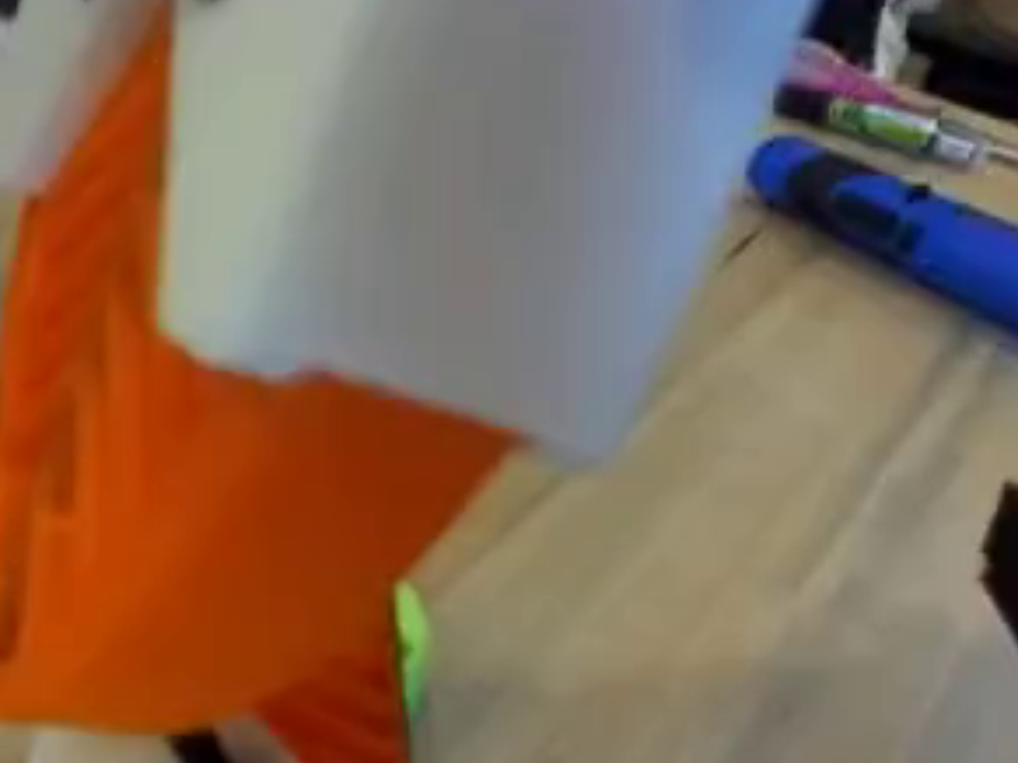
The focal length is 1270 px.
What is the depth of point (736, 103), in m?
0.10
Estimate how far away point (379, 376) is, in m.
0.10
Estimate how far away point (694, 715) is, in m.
0.39
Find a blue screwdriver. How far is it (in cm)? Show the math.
Pixel: (1005, 271)
Edge pixels: (939, 292), (974, 212)
Apparent size = √((974 − 939)² + (292 − 212)²) = 87 px
Physical size ≈ 4.2 cm
Depth = focal length × physical size / apparent size = 1270 × 4.2 / 87 = 61.3 cm
